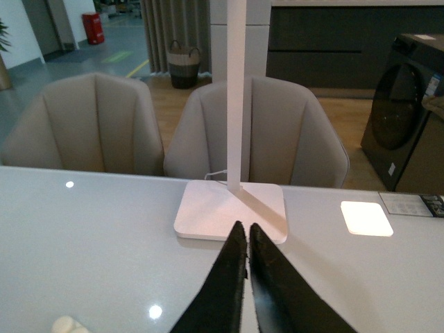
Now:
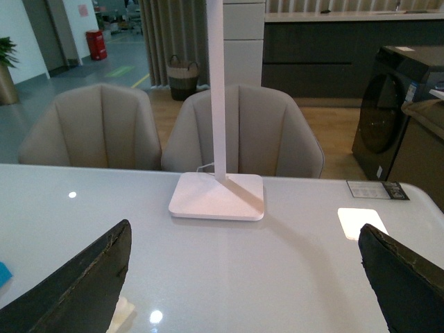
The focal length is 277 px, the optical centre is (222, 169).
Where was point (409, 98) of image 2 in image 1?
[430, 92]
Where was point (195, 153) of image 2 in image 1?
[201, 154]
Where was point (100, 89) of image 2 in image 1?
[94, 79]
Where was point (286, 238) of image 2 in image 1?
[314, 265]
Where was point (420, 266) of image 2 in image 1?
on the gripper
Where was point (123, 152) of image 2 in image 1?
[120, 152]
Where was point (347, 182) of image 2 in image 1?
[379, 193]
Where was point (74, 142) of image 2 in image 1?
[65, 139]
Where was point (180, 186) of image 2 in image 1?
[187, 198]
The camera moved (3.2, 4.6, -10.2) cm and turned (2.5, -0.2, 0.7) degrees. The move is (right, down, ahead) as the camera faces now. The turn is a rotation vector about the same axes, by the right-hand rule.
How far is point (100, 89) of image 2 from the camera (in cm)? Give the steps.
In image 1: (94, 79)
Lens distortion: small
Without the rotation = (94, 79) rotated by (-2.5, 0.2, -0.7) degrees = (96, 94)
Shift in y = 94 − 89 = 5 px, too small to triangulate
Depth ≈ 95.5 cm
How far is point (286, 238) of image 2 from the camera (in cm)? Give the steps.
In image 1: (314, 265)
Lens distortion: small
Without the rotation = (314, 265) rotated by (-2.5, 0.2, -0.7) degrees = (318, 278)
Shift in y = 278 − 238 = 40 px
Pixels from centre = 278 − 169 = 109 px
Depth = (focal length × move down − pixels from centre × move ahead) ÷ shift = (277 × 4.6 − 109 × (-10.2)) ÷ 40 = (1274.2 − (-1111.8)) ÷ 40 = 2386 ÷ 40 = 59.6 cm
